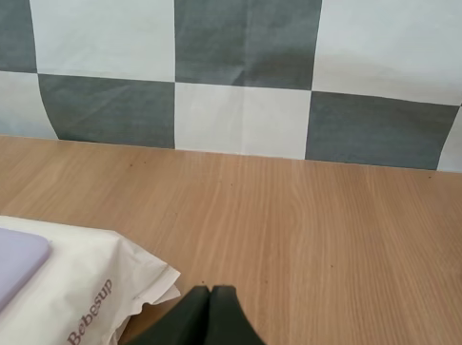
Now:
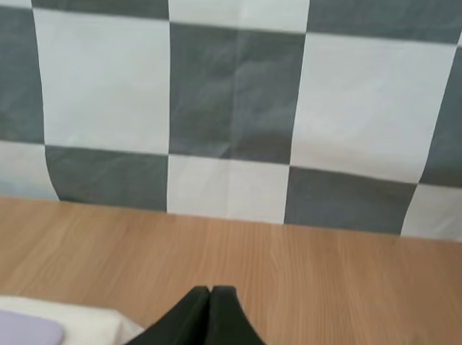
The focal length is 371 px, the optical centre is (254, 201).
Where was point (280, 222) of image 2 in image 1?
[301, 158]
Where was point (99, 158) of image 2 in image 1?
[98, 88]
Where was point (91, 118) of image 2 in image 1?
[88, 41]
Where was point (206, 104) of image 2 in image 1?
[215, 19]
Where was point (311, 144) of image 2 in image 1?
[337, 62]
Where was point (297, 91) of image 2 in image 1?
out of view
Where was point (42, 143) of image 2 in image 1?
[34, 71]
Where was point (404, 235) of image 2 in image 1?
[441, 170]
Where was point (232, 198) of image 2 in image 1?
[247, 131]
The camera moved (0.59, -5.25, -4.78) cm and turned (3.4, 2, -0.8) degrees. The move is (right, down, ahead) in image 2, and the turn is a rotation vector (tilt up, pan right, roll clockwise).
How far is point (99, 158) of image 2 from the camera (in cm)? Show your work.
In image 1: (98, 88)
Lens distortion: small
With the camera's turn undone = (98, 88) rotated by (-3.4, -2, 0.8) degrees = (87, 108)
Disparity in y = 108 − 158 = -50 px
Pixels from centre = 108 − 201 = -93 px
Depth = (focal length × move down − pixels from centre × move ahead) ÷ disparity = (371 × (-5.25) − (-93) × (-4.78)) ÷ (-50) = (-1947.75 − 444.54) ÷ (-50) = -2392.29 ÷ (-50) = 47.8 cm
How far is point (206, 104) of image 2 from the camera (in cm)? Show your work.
In image 1: (215, 19)
Lens distortion: small
With the camera's turn undone = (215, 19) rotated by (-3.4, -2, 0.8) degrees = (205, 44)
Disparity in y = 44 − 104 = -60 px
Pixels from centre = 44 − 201 = -157 px
Depth = (focal length × move down − pixels from centre × move ahead) ÷ disparity = (371 × (-5.25) − (-157) × (-4.78)) ÷ (-60) = (-1947.75 − 750.46) ÷ (-60) = -2698.21 ÷ (-60) = 45.0 cm
